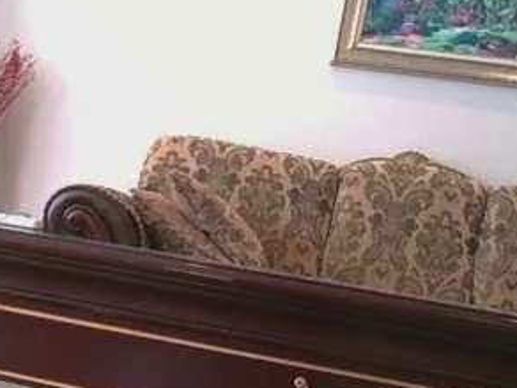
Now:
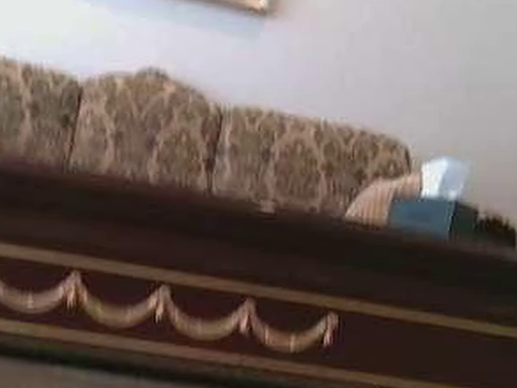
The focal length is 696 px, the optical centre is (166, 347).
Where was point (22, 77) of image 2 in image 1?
[283, 166]
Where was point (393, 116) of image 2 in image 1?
out of view
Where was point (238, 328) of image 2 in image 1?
out of view
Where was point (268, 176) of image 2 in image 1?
out of view
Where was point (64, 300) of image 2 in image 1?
out of view
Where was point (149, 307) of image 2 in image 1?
out of view
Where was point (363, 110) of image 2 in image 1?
out of view
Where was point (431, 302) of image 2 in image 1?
out of view
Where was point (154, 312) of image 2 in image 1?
out of view
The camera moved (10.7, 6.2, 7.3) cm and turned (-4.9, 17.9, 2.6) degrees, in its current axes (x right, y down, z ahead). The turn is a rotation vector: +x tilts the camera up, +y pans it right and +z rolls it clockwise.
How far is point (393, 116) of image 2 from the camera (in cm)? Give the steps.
In image 1: out of view, so can't triangulate
Depth by eye ≈ 289.2 cm
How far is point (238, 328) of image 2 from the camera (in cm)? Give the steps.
In image 1: out of view, so can't triangulate
Depth by eye ≈ 87.3 cm
